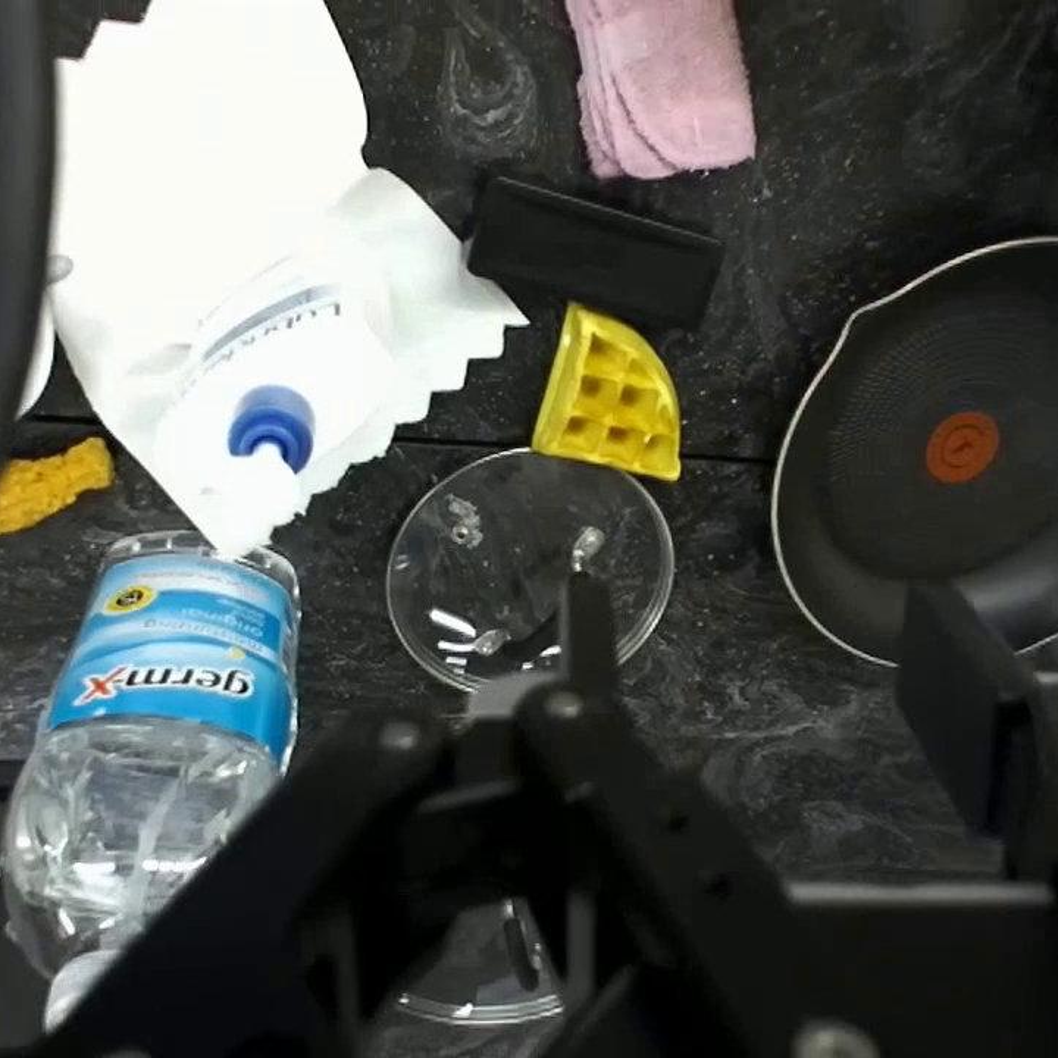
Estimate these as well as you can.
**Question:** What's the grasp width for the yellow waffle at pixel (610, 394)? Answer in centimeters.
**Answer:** roughly 7.1 cm

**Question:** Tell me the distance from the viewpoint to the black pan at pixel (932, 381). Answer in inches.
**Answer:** roughly 24.6 in

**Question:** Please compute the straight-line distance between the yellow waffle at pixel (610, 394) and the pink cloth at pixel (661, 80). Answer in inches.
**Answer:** roughly 6.0 in

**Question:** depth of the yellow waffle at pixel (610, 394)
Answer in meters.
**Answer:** roughly 0.561 m

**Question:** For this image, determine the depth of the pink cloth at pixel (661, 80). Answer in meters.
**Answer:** roughly 0.500 m

